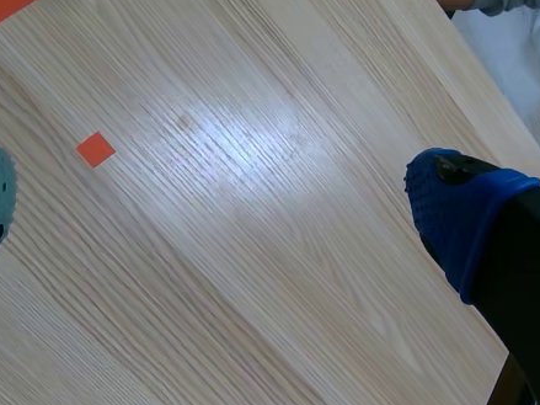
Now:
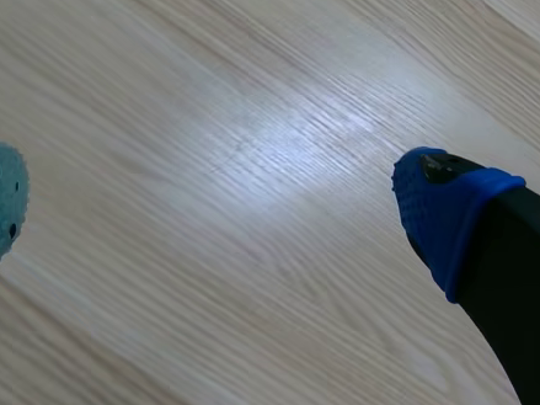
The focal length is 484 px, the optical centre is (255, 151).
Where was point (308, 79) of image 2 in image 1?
[338, 120]
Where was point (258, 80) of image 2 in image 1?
[309, 113]
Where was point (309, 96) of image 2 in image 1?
[337, 131]
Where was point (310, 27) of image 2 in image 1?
[345, 85]
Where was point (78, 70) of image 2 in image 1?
[202, 80]
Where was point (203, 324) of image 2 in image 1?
[254, 266]
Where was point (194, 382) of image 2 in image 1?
[244, 302]
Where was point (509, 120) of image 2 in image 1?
hidden
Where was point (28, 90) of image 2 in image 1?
[170, 86]
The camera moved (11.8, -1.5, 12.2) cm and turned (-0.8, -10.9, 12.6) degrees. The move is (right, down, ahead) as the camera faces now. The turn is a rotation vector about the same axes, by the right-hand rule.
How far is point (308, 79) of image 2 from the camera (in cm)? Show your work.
Match in image 1: (338, 120)
Lens distortion: small
Without the rotation = (338, 120) rotated by (0.8, 10.9, -12.6) degrees = (426, 83)
Disparity in x = 426 - 308 = 118 px
Pixels from centre = 426 - 255 = 171 px
Depth = (focal length * move right - pixels from centre * move ahead) / disparity = (484 * 11.8 - 171 * 12.2) / 118 = (5711.2 - 2086.2) / 118 = 3625 / 118 = 30.7 cm
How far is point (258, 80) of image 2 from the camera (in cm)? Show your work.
Match in image 1: (309, 113)
Lens distortion: small
Without the rotation = (309, 113) rotated by (0.8, 10.9, -12.6) degrees = (394, 83)
Disparity in x = 394 - 258 = 136 px
Pixels from centre = 394 - 255 = 139 px
Depth = (focal length * move right - pixels from centre * move ahead) / disparity = (484 * 11.8 - 139 * 12.2) / 136 = (5711.2 - 1695.8) / 136 = 4015.4 / 136 = 29.5 cm
